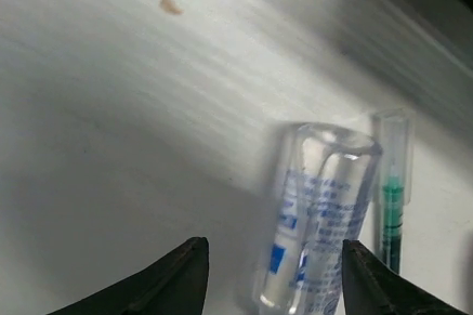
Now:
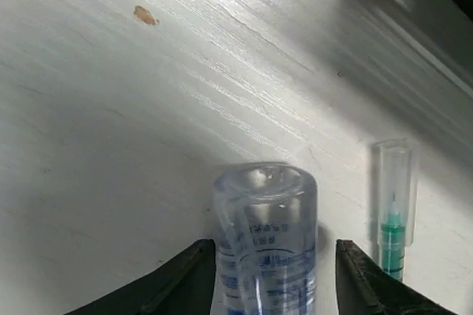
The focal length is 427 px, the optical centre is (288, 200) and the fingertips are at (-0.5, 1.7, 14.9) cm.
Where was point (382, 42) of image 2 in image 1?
[381, 22]
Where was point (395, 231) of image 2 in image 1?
[395, 191]
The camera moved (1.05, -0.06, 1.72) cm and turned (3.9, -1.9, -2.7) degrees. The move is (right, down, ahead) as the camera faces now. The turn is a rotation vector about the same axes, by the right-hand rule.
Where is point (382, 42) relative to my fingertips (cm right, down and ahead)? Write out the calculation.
Match in image 1: (381, 22)
Lens distortion: small
With the camera's turn undone = (381, 22) rotated by (-3.9, 1.9, 2.7) degrees = (401, 59)
Disparity in x = 401 - 382 = 19 px
Pixels from centre = 401 - 288 = 113 px
Depth = (focal length * move right - pixels from centre * move ahead) / disparity = (427 * 1.05 - 113 * 1.72) / 19 = (448.35 - 194.36) / 19 = 253.99 / 19 = 13.4 cm
Right of the camera = (x - centre x) * depth / focal length = (382 - 288) * 13.4 / 427 = 2.9 cm
Down from the camera = (y - centre y) * depth / focal length = (42 - 200) * 13.4 / 427 = -5.0 cm
From the fingertips = (right, down, depth) - fingertips = (2.9, -5.0, 13.4) - (-0.5, 1.7, 14.9) = (3.4, -6.7, -1.5) cm
Between the fingers? no
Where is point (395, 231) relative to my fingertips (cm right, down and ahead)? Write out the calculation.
Match in image 1: (395, 191)
Lens distortion: small
With the camera's turn undone = (395, 191) rotated by (-3.9, 1.9, 2.7) degrees = (410, 226)
Disparity in x = 410 - 395 = 15 px
Pixels from centre = 410 - 288 = 122 px
Depth = (focal length * move right - pixels from centre * move ahead) / disparity = (427 * 1.05 - 122 * 1.72) / 15 = (448.35 - 209.84) / 15 = 238.51 / 15 = 15.9 cm
Right of the camera = (x - centre x) * depth / focal length = (395 - 288) * 15.9 / 427 = 4.0 cm
Down from the camera = (y - centre y) * depth / focal length = (231 - 200) * 15.9 / 427 = 1.2 cm
From the fingertips = (right, down, depth) - fingertips = (4.0, 1.2, 15.9) - (-0.5, 1.7, 14.9) = (4.5, -0.5, 1.0) cm
Between the fingers? maybe
